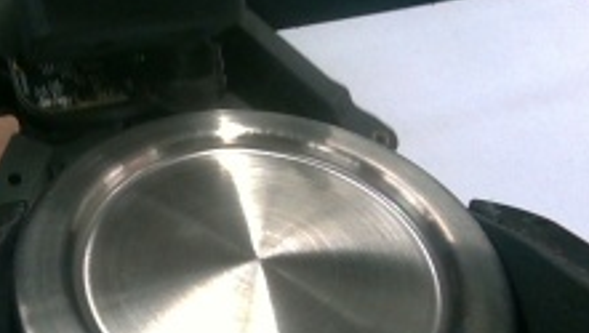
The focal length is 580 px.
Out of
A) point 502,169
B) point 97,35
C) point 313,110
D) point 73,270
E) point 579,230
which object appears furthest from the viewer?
point 502,169

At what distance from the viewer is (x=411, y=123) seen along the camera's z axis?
406 mm

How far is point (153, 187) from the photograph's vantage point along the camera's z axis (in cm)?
8.2

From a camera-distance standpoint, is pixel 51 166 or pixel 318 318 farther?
pixel 51 166

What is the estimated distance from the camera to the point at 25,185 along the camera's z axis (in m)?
0.12

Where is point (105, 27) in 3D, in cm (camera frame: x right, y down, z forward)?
(-3.6, -2.6, 10.7)

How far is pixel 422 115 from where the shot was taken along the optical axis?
0.41 meters

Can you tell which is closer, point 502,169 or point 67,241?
point 67,241

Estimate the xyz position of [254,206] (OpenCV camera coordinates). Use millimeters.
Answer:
(-6, 6, 83)

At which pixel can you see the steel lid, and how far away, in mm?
(257, 283), 75 mm

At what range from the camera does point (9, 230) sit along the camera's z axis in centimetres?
7.5

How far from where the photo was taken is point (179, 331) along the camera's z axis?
68 millimetres

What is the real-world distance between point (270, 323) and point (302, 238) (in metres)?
0.01

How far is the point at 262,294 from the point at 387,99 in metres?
0.36

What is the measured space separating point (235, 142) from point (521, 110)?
368 millimetres

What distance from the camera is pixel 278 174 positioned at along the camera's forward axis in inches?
3.45

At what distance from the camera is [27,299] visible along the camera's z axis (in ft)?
0.22

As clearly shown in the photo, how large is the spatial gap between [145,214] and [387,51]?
0.42 m
